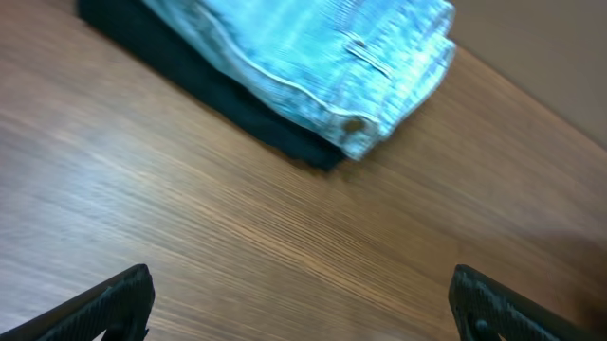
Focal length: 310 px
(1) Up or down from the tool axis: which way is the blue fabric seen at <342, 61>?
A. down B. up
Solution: B
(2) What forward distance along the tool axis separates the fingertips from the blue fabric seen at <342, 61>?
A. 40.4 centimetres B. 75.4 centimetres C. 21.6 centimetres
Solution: C
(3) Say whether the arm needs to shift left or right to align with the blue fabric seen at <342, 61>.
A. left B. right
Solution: B
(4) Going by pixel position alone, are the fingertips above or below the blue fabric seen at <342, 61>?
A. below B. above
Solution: A
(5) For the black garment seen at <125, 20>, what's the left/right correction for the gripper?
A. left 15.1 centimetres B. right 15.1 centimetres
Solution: A
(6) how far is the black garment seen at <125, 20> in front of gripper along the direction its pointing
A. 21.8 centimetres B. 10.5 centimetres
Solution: A
